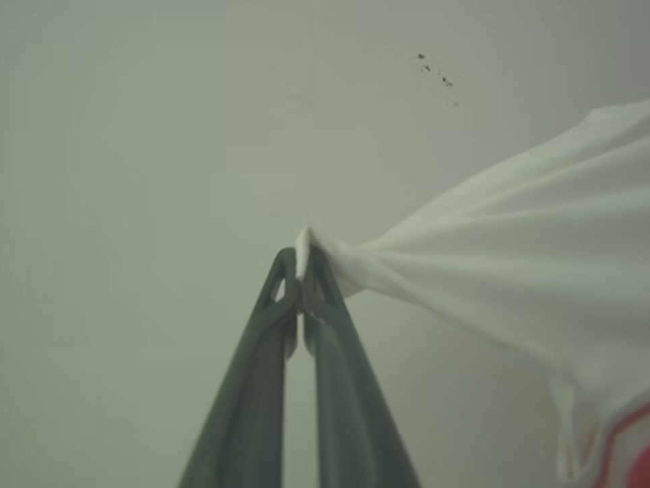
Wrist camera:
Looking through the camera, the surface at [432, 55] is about 44.3 cm away.
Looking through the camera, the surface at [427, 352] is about 24.7 cm away.
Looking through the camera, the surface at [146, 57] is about 44.0 cm away.
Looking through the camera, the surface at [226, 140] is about 42.2 cm away.
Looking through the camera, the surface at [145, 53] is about 44.1 cm away.
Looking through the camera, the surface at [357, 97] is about 43.5 cm away.
